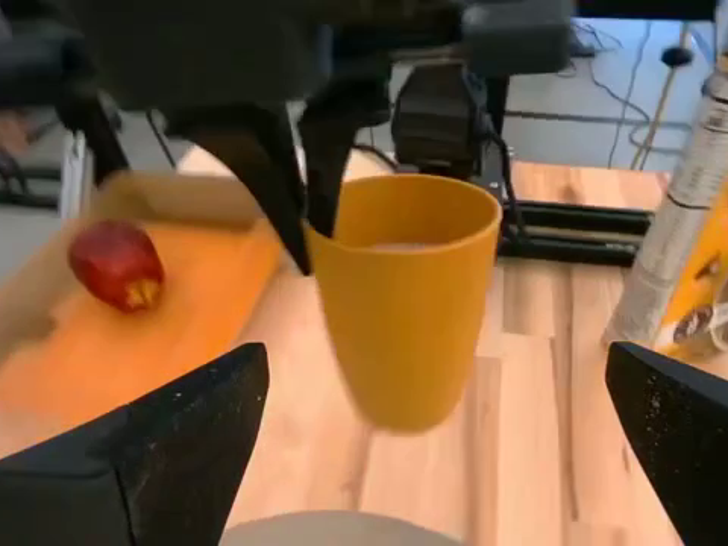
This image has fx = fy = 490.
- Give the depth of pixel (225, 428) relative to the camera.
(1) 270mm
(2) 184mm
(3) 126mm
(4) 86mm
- 4
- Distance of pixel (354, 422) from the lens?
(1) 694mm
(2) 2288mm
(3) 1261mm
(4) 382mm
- 4
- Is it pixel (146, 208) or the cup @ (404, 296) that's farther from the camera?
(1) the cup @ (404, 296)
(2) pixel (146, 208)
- 2
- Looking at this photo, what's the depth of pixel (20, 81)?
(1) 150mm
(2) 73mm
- 1
